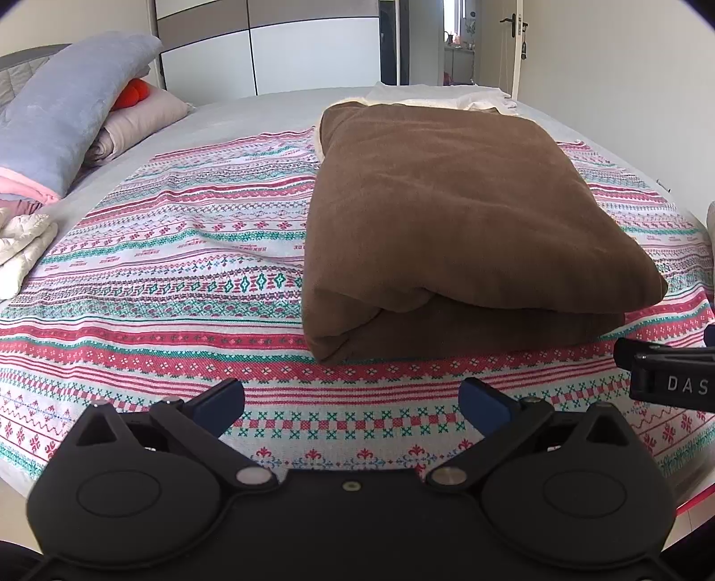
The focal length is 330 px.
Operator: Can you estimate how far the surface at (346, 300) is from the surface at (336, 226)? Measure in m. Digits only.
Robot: 0.048
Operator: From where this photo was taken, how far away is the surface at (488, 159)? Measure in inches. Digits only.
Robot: 10.5
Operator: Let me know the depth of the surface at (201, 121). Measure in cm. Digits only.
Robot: 100.0
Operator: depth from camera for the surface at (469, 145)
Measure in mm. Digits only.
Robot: 284
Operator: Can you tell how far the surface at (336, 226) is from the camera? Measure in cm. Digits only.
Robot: 20.6
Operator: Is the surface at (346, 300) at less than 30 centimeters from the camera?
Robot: Yes
